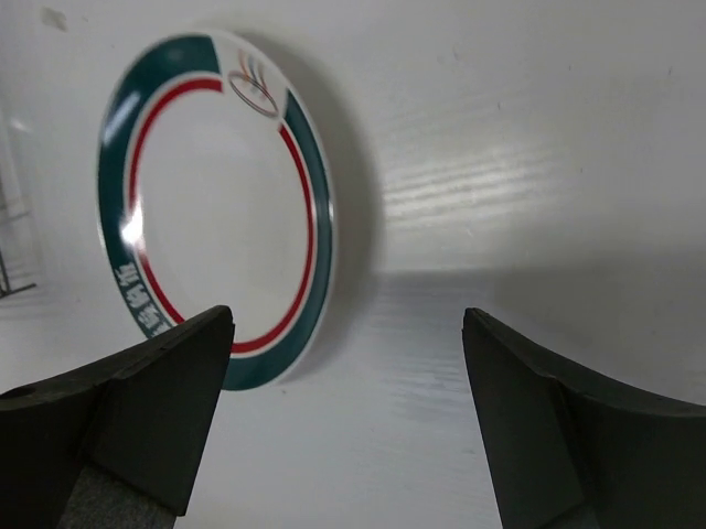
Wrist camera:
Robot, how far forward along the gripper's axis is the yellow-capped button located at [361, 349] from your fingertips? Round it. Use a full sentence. I can't answer that: there isn't a yellow-capped button in the photo.
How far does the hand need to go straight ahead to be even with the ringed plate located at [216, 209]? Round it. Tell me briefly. The ringed plate located at [216, 209] is 8 cm ahead.
